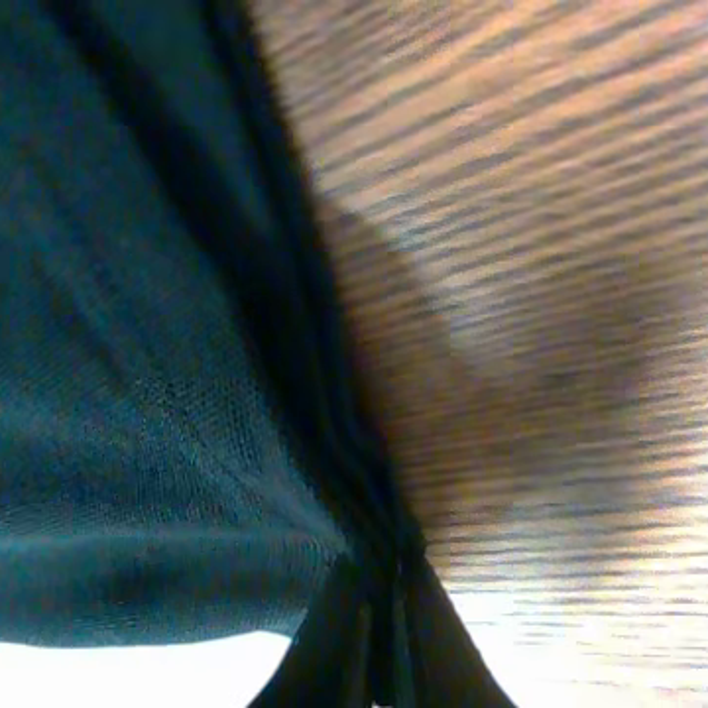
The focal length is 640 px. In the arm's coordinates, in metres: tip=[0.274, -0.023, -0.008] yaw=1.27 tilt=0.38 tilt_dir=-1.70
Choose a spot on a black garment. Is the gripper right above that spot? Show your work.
Black garment: at (75, 469)
Going straight down, the gripper lands at: (392, 563)
Offset right in the picture ≈ -0.060 m
Offset up in the picture ≈ 0.002 m
Picture right, in the arm's axes = (cos(yaw), sin(yaw)) = (cos(1.27), sin(1.27)) = (0.296, 0.955)
Picture up, in the arm's axes = (-sin(yaw), cos(yaw)) = (-0.955, 0.296)
Move = offset right · picture right + offset up · picture up = -0.060 · (0.296, 0.955) + 0.002 · (-0.955, 0.296) = (-0.020, -0.057) m
New position = tip + move = (0.274, -0.023) + (-0.020, -0.057) = (0.254, -0.080) m
Length of the move = √((-0.020)² + (-0.057)²) = 0.060 m
Lined up (within 0.02 m)? 0.060 ≥ 0.02, so no
